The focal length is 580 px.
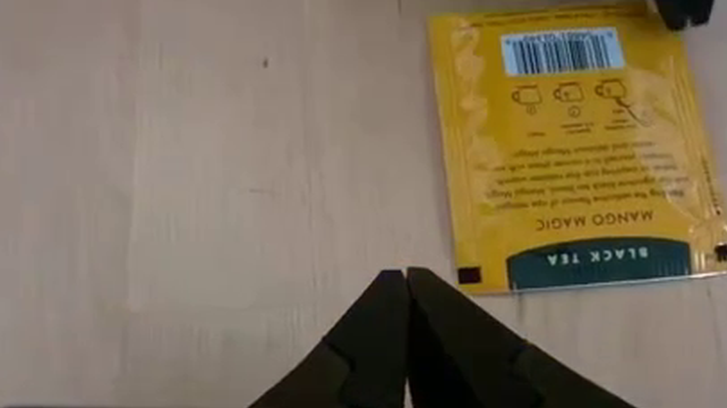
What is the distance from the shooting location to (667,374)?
5.51 inches

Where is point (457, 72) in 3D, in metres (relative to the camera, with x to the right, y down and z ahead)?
(0.025, -0.035, 0.157)

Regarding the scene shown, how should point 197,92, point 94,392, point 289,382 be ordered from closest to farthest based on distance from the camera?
point 289,382
point 94,392
point 197,92

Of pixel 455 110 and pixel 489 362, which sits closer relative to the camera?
pixel 489 362

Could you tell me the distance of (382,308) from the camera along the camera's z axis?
0.285ft

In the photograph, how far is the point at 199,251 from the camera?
0.14m

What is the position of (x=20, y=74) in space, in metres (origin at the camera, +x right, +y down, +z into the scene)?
(-0.096, -0.037, 0.157)

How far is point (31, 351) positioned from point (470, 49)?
0.450ft

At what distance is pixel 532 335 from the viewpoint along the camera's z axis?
5.58 inches

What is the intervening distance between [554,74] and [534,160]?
0.03 meters

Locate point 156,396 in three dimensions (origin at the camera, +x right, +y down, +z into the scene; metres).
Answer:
(-0.049, 0.046, 0.136)

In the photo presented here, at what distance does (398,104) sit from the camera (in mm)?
157

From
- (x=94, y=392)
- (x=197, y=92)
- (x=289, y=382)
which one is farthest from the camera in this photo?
(x=197, y=92)

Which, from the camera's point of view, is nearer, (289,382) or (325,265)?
(289,382)

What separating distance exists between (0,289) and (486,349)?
12.7cm

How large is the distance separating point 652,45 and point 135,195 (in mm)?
145

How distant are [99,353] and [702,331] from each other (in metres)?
0.15

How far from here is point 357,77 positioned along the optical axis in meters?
0.16

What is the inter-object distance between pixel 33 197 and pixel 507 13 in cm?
13.8

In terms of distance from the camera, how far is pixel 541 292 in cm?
14.4

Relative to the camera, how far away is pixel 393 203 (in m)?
0.15

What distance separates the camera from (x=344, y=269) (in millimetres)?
145

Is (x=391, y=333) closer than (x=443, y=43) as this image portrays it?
Yes
